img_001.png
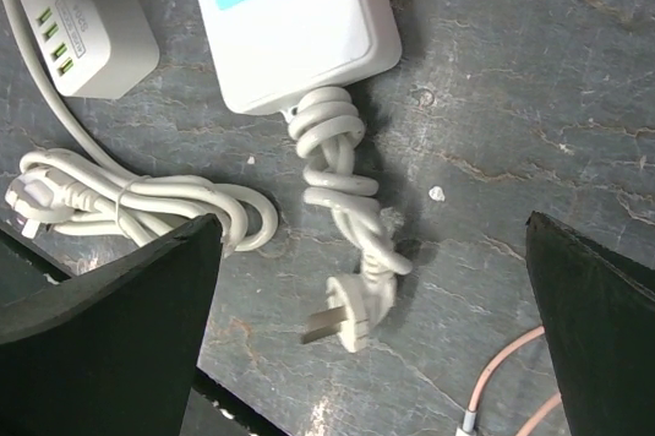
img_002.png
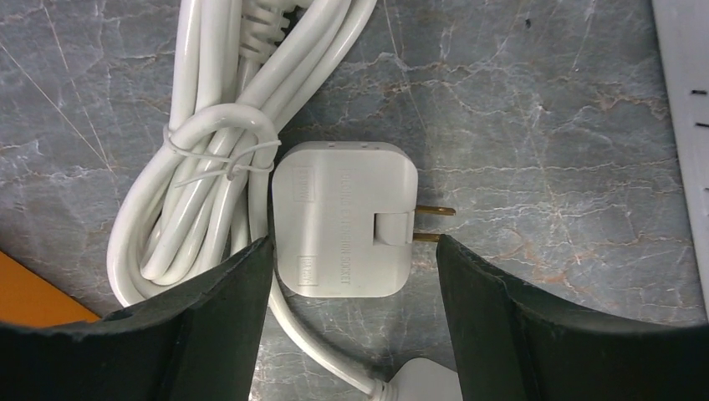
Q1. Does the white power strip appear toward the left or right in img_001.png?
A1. left

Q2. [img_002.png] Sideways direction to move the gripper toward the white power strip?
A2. right

